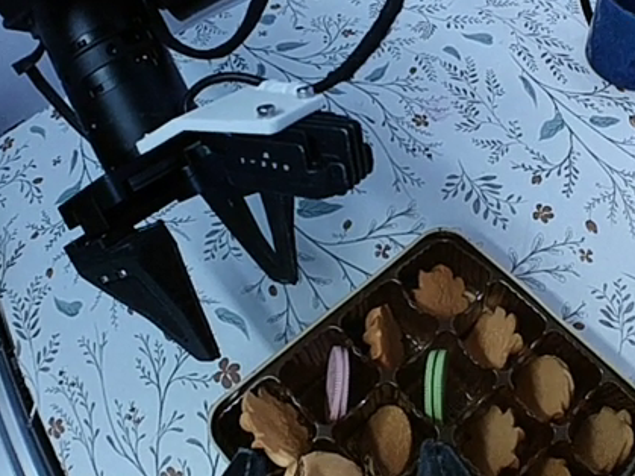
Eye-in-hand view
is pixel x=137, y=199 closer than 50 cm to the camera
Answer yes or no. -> yes
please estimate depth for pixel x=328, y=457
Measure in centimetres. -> ~23.7 cm
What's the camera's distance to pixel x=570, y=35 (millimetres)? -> ~459 mm
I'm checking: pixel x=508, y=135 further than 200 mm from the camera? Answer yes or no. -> yes
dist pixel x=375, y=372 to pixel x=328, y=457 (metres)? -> ~0.054 m
